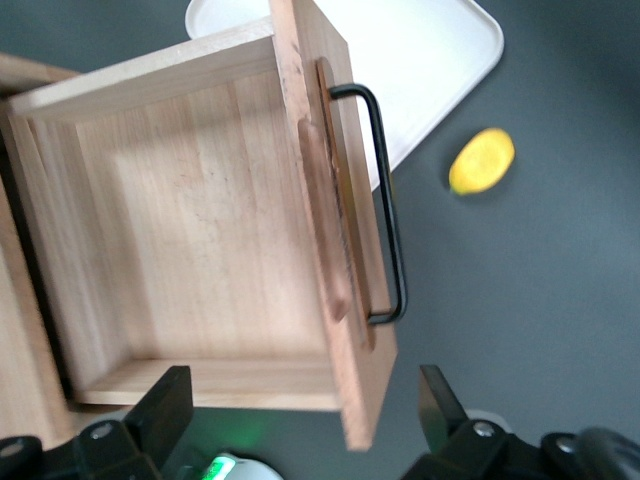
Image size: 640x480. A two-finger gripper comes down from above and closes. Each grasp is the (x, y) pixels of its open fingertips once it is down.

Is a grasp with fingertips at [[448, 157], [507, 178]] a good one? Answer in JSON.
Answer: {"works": true}

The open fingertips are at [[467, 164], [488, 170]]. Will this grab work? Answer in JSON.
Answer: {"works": false, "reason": "too_narrow"}

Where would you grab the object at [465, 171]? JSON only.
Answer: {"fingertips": [[455, 146], [505, 181]]}

